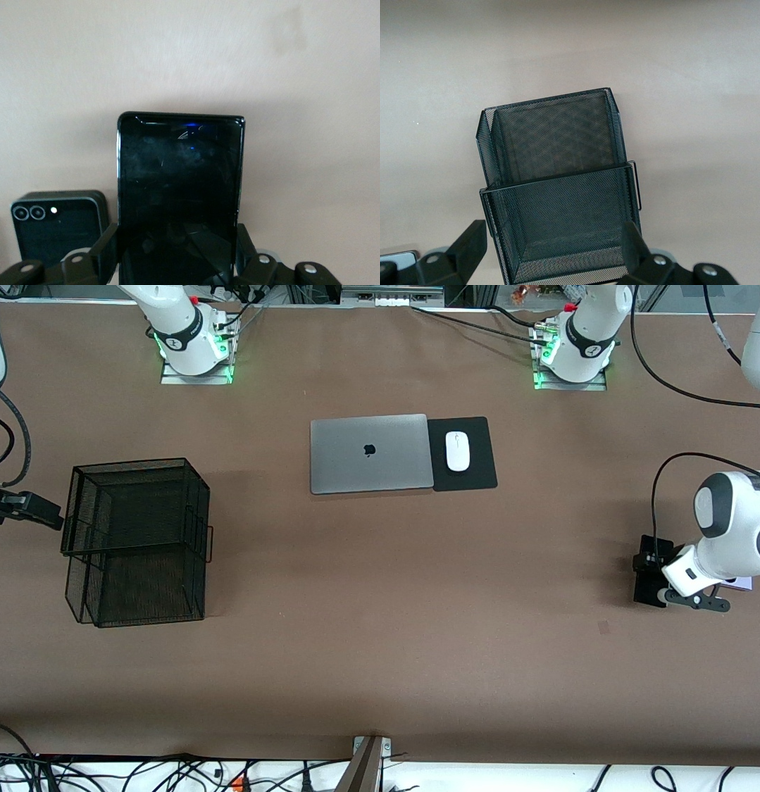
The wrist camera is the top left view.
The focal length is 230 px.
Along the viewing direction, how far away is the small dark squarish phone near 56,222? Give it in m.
0.186 metres.

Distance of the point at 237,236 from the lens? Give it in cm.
13.7 centimetres.

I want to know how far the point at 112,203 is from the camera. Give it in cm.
19.8 centimetres.

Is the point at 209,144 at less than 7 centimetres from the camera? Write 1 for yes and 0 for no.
0

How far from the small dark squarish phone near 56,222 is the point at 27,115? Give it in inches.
3.5 inches.

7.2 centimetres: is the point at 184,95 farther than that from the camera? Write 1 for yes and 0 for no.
1

